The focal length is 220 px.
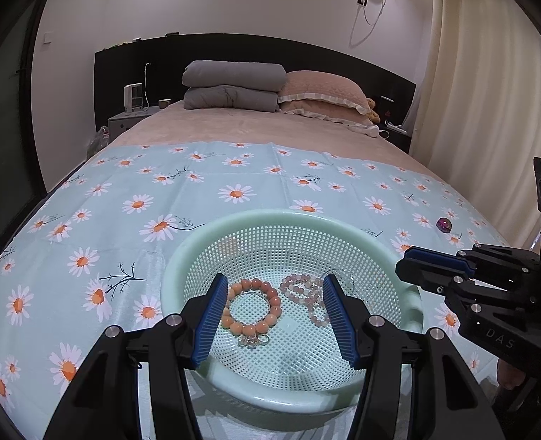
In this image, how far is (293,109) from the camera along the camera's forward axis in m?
1.300

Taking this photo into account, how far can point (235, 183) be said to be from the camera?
16.40 inches

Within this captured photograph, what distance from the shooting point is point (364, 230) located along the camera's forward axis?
1.151ft

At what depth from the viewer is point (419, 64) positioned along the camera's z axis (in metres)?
1.371

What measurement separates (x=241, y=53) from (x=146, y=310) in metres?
1.762

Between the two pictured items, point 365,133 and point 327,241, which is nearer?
point 327,241

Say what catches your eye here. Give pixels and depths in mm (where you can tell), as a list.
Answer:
- pink bead bracelet (303, 294)
- orange bead bracelet (254, 307)
- round mint-green perforated plastic basket (239, 223): 225 mm

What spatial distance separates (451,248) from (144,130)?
1047mm

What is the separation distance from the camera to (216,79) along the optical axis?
107.5 centimetres

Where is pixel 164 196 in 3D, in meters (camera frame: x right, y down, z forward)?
(-0.185, -0.041, 0.349)

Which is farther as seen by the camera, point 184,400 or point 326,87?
point 326,87

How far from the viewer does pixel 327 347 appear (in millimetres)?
177

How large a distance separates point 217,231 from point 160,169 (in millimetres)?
327

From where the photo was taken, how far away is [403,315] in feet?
0.450

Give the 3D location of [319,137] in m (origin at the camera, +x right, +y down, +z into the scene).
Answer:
(0.203, -0.344, 0.851)

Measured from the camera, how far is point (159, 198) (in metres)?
0.343

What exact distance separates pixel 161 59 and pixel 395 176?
5.897 ft

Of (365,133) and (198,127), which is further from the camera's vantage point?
(365,133)
